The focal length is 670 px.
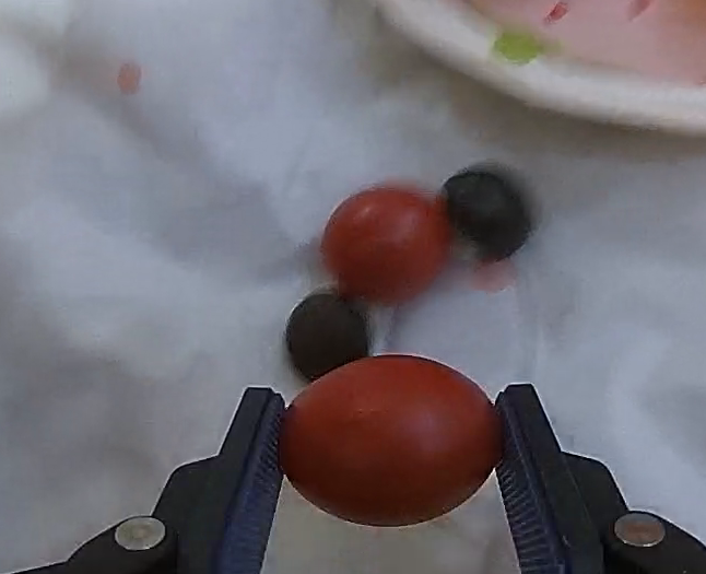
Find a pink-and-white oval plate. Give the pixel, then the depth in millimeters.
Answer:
(636, 78), 150 millimeters

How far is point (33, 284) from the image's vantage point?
0.205 metres

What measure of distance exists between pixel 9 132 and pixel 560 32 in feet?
0.618

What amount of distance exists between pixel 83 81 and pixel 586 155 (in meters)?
0.163

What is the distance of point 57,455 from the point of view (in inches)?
7.62

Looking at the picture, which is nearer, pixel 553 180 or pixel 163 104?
pixel 553 180

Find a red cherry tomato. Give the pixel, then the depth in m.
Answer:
[390,441], 0.111 m

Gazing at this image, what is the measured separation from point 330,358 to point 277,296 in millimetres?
29

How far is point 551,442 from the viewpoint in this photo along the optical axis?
10.0cm

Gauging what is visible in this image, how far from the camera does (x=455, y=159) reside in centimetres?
17.6

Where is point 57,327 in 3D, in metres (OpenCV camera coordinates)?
(-0.094, 0.014, 0.200)

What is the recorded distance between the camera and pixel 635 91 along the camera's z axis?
0.455 feet

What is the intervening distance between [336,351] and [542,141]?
0.075 m

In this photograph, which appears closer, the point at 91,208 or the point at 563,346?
the point at 563,346

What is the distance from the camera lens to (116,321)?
0.638 ft

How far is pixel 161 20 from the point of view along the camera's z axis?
0.661ft

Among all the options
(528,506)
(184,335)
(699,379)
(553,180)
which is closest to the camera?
(528,506)

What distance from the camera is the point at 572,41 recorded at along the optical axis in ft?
0.542

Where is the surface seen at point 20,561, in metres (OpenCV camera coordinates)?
(-0.112, 0.093, 0.194)
